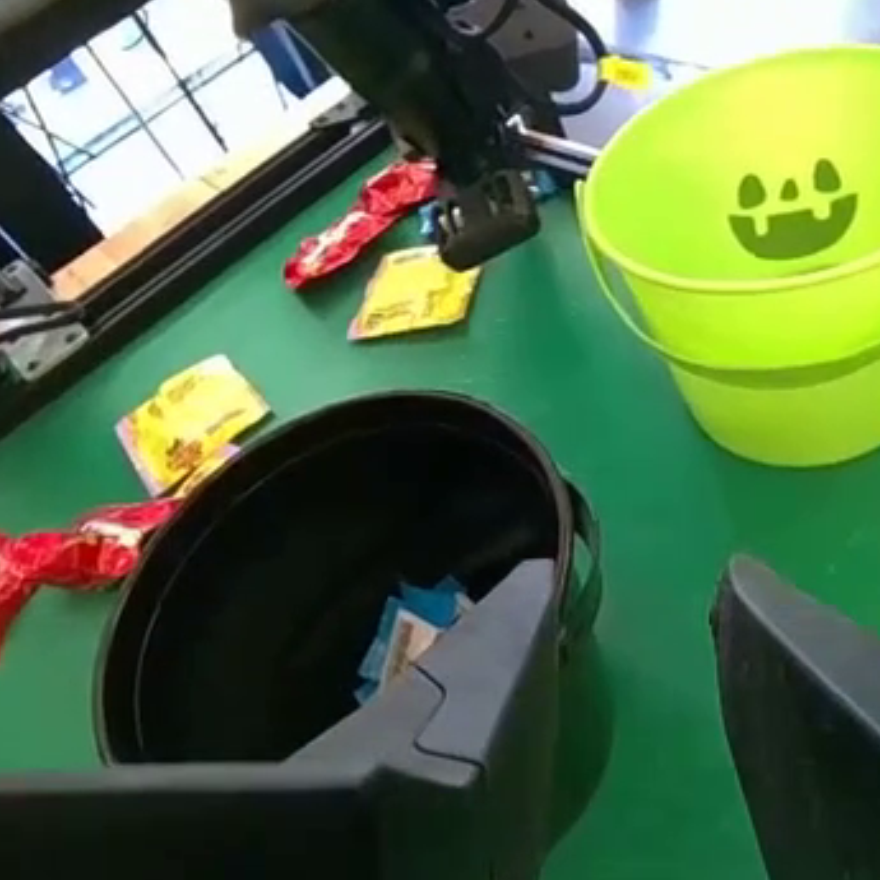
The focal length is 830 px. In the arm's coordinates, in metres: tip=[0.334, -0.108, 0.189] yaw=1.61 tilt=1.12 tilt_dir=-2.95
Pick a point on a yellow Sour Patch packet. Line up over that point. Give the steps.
Yellow Sour Patch packet: pixel (207, 404)
Where the gripper would land: below the picture
Gap right in the picture ≈ -0.294 m
Gap up in the picture ≈ 0.294 m
Picture right, in the arm's axes = (cos(yaw), sin(yaw)) = (cos(1.61), sin(1.61)) = (-0.039, 0.999)
Picture up, in the arm's axes = (-sin(yaw), cos(yaw)) = (-0.999, -0.039)
Move = gap right × picture right + gap up × picture up = -0.294 × (-0.039, 0.999) + 0.294 × (-0.999, -0.039) = (-0.282, -0.305) m
Target = tip + move = (0.334, -0.108) + (-0.282, -0.305) = (0.052, -0.413) m
Distance to move = √((-0.282)² + (-0.305)²) = 0.415 m
Already lined up (within 0.02 m)? 0.415 ≥ 0.02, so no
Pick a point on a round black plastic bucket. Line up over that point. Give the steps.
Round black plastic bucket: pixel (401, 488)
Where the gripper would land: below the picture
Gap right in the picture ≈ -0.113 m
Gap up in the picture ≈ 0.137 m
Picture right, in the arm's axes = (cos(yaw), sin(yaw)) = (cos(1.61), sin(1.61)) = (-0.039, 0.999)
Picture up, in the arm's axes = (-sin(yaw), cos(yaw)) = (-0.999, -0.039)
Move = gap right × picture right + gap up × picture up = -0.113 × (-0.039, 0.999) + 0.137 × (-0.999, -0.039) = (-0.132, -0.118) m
Target = tip + move = (0.334, -0.108) + (-0.132, -0.118) = (0.202, -0.226) m
Distance to move = √((-0.132)² + (-0.118)²) = 0.177 m
Already lined up (within 0.02 m)? 0.177 ≥ 0.02, so no
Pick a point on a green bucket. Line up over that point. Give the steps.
Green bucket: pixel (832, 284)
Where the gripper would land: below the picture
Gap right in the picture ≈ 0.048 m
Gap up in the picture ≈ 0.148 m
Picture right, in the arm's axes = (cos(yaw), sin(yaw)) = (cos(1.61), sin(1.61)) = (-0.039, 0.999)
Picture up, in the arm's axes = (-sin(yaw), cos(yaw)) = (-0.999, -0.039)
Move = gap right × picture right + gap up × picture up = 0.048 × (-0.039, 0.999) + 0.148 × (-0.999, -0.039) = (-0.150, 0.042) m
Target = tip + move = (0.334, -0.108) + (-0.150, 0.042) = (0.184, -0.066) m
Distance to move = √((-0.150)² + 0.042²) = 0.156 m
Already lined up (within 0.02 m)? 0.156 ≥ 0.02, so no
